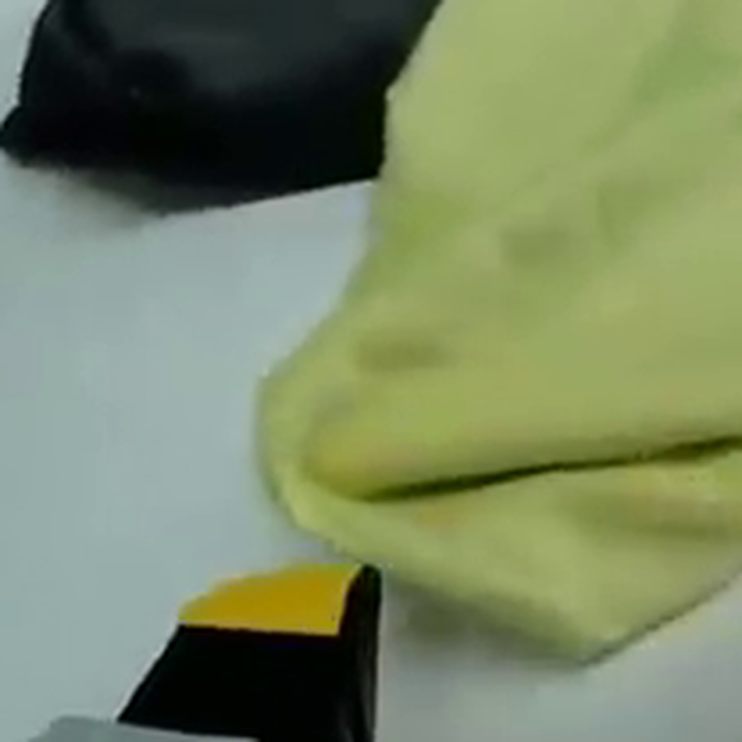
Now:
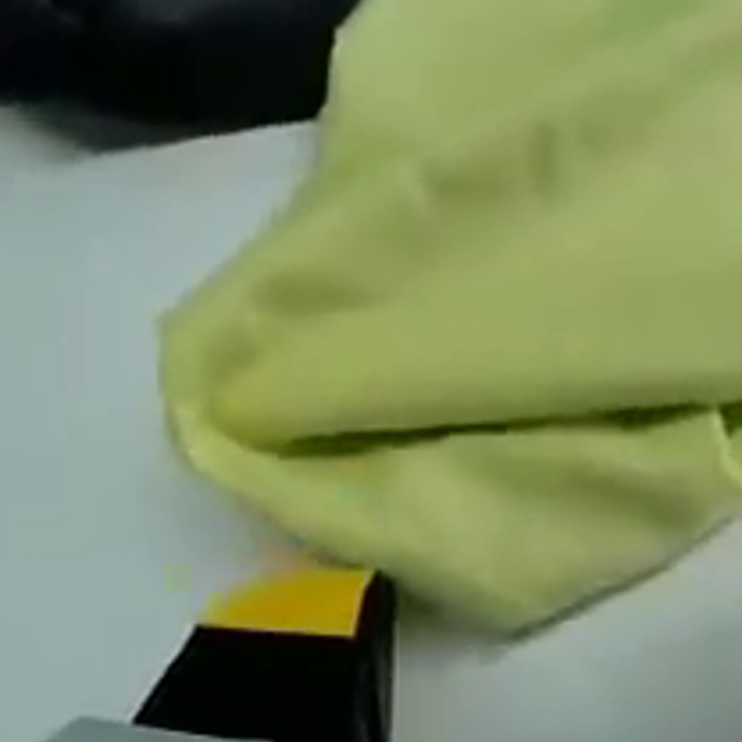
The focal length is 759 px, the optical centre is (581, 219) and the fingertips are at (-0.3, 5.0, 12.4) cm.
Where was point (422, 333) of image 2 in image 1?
[503, 383]
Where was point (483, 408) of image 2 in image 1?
[556, 448]
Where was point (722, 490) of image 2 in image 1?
out of view
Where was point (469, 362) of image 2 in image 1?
[543, 406]
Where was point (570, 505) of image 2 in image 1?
[636, 535]
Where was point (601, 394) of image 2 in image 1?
[660, 429]
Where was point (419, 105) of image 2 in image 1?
[476, 162]
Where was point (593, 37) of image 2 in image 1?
[634, 91]
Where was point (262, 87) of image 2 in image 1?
[315, 147]
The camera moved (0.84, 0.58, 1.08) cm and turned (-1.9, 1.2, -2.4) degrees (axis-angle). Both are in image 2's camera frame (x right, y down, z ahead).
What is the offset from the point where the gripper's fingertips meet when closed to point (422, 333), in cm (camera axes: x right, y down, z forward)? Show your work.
In image 1: (503, 383)
Lens distortion: small
Without the rotation = (503, 383) rotated by (1.9, -1.2, 2.4) degrees = (481, 353)
Disparity in x = 481 - 422 = 59 px
Pixels from centre = 481 - 581 = -100 px
Depth = (focal length * move right - pixels from centre * move ahead) / disparity = (759 * 0.84 - (-100) * 1.08) / 59 = (637.56 - (-108)) / 59 = 745.56 / 59 = 12.6 cm
Right of the camera = (x - centre x) * depth / focal length = (422 - 581) * 12.6 / 759 = -2.6 cm
Down from the camera = (y - centre y) * depth / focal length = (333 - 219) * 12.6 / 759 = 1.9 cm
Offset = (right, down, depth) - fingertips = (-2.6, 1.9, 12.6) - (-0.3, 5.0, 12.4) = (-2.3, -3.1, 0.2) cm
Would the fingertips close on that exact spot? no
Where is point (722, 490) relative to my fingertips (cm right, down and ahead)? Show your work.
In image 1: out of view, so can't triangulate
Depth by eye ≈ 13.5 cm
Right of the camera ≈ 2.7 cm
Down from the camera ≈ 5.1 cm
Offset = (right, down, depth) - fingertips = (2.7, 5.1, 13.5) - (-0.3, 5.0, 12.4) = (3.0, 0.1, 1.1) cm
Would the fingertips close on that exact spot? maybe
